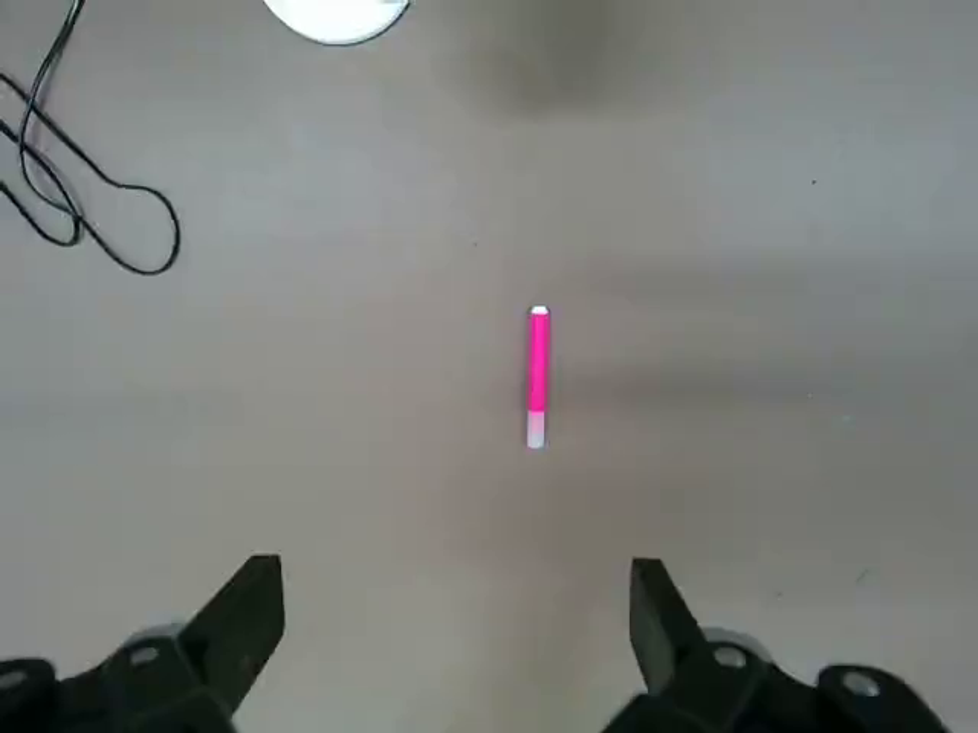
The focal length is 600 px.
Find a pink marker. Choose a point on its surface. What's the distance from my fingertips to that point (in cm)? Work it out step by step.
Where the fingertips would meet: pixel (460, 567), depth ~ 15.6 cm
Pink marker: pixel (538, 367), depth ~ 54.2 cm
Forward = object depth - fingertip depth = 54.2 - 15.6 = 38.6 cm
Right of the fingertips ~ 5.1 cm
Down from the fingertips ~ -5.8 cm
Straight-line distance = sqrt(forward**2 + right**2 + down**2) = sqrt(38.6**2 + 5.1**2 + (-5.8)**2) = 39.4 cm
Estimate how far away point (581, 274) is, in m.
0.53
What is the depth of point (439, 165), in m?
0.51
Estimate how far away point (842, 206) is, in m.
0.52
